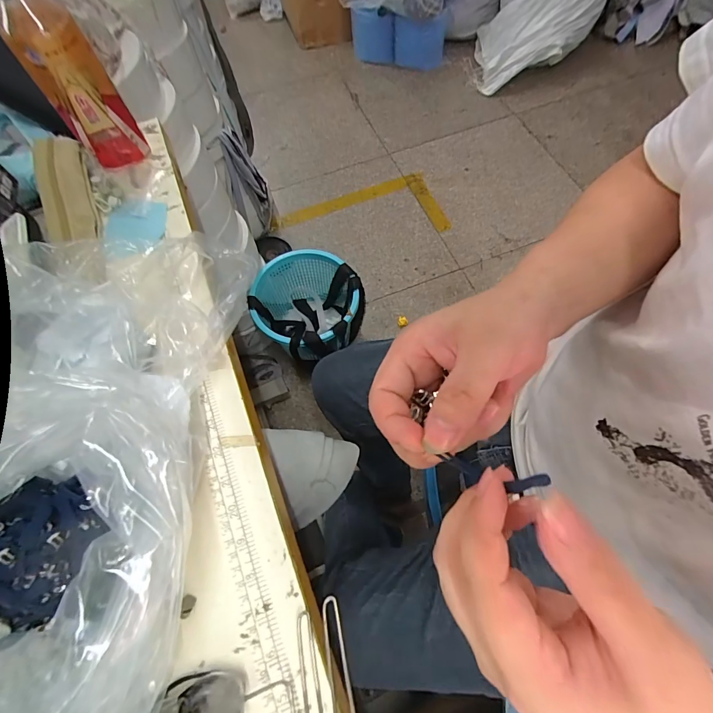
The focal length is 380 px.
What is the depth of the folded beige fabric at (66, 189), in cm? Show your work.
Edges: (55, 137), (76, 240)
Real span ~ 11.9 cm
Span in pixels = sqrt((76 - 55)**2 + (240 - 137)**2) = 105 px
Distance from the camera = focal length * real span / span in pixels = 380 * 11.9 / 105 = 43.1 cm
